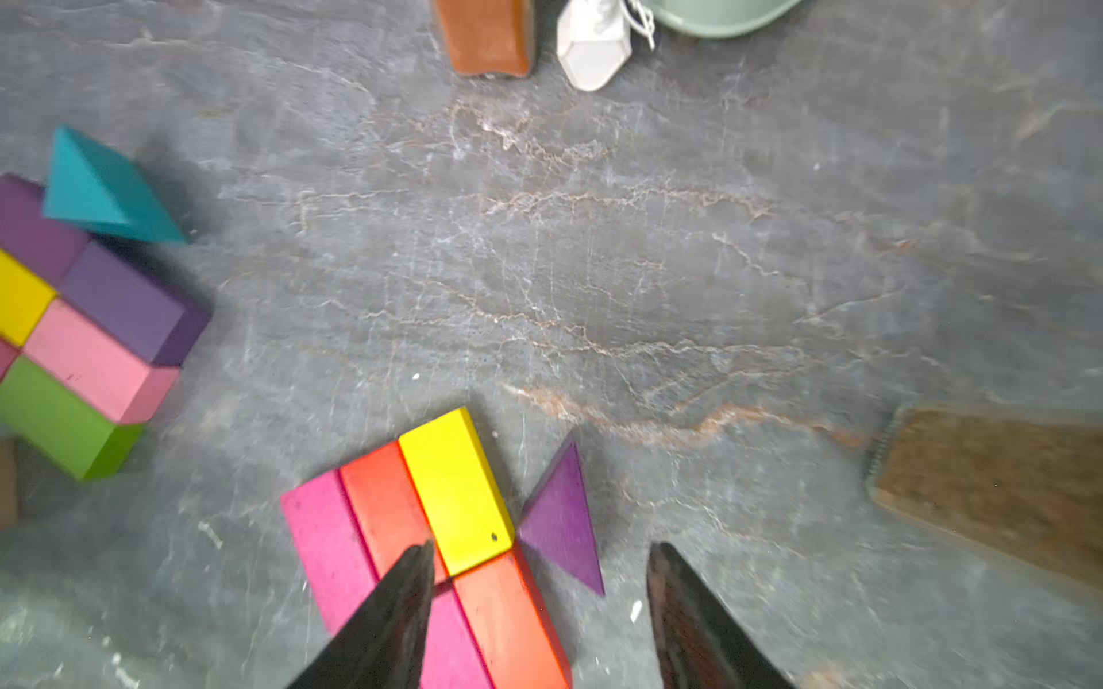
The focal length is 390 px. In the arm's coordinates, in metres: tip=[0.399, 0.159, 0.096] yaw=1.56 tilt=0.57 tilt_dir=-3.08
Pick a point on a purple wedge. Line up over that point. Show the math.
Purple wedge: at (562, 525)
Going straight down, the gripper lands at: (549, 496)
Offset right in the image ≈ 0.005 m
Offset up in the image ≈ -0.011 m
Image right, in the arm's axes = (cos(yaw), sin(yaw)) = (cos(1.56), sin(1.56)) = (0.011, 1.000)
Image up, in the arm's axes = (-sin(yaw), cos(yaw)) = (-1.000, 0.011)
Move = offset right × image right + offset up × image up = 0.005 × (0.011, 1.000) + (-0.011) × (-1.000, 0.011) = (0.011, 0.005) m
New position = tip + move = (0.399, 0.159) + (0.011, 0.005) = (0.410, 0.164) m
Length of the move = √(0.011² + 0.005²) = 0.012 m
Lined up before moving (within 0.02 m)? 0.012 < 0.02, so yes
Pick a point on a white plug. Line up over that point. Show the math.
White plug: at (592, 47)
Going straight down, the gripper lands at: (549, 496)
Offset right in the image ≈ 0.018 m
Offset up in the image ≈ 0.175 m
Image right, in the arm's axes = (cos(yaw), sin(yaw)) = (cos(1.56), sin(1.56)) = (0.011, 1.000)
Image up, in the arm's axes = (-sin(yaw), cos(yaw)) = (-1.000, 0.011)
Move = offset right × image right + offset up × image up = 0.018 × (0.011, 1.000) + 0.175 × (-1.000, 0.011) = (-0.175, 0.020) m
New position = tip + move = (0.399, 0.159) + (-0.175, 0.020) = (0.224, 0.179) m
Length of the move = √((-0.175)² + 0.020²) = 0.176 m
Lined up before moving (within 0.02 m)? 0.176 ≥ 0.02, so no
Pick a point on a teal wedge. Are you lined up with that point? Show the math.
Teal wedge: at (100, 191)
Going straight down, the gripper lands at: (549, 496)
Offset right in the image ≈ -0.199 m
Offset up in the image ≈ 0.120 m
Image right, in the arm's axes = (cos(yaw), sin(yaw)) = (cos(1.56), sin(1.56)) = (0.011, 1.000)
Image up, in the arm's axes = (-sin(yaw), cos(yaw)) = (-1.000, 0.011)
Move = offset right × image right + offset up × image up = -0.199 × (0.011, 1.000) + 0.120 × (-1.000, 0.011) = (-0.122, -0.198) m
New position = tip + move = (0.399, 0.159) + (-0.122, -0.198) = (0.277, -0.039) m
Length of the move = √((-0.122)² + (-0.198)²) = 0.233 m
Lined up (within 0.02 m)? 0.233 ≥ 0.02, so no
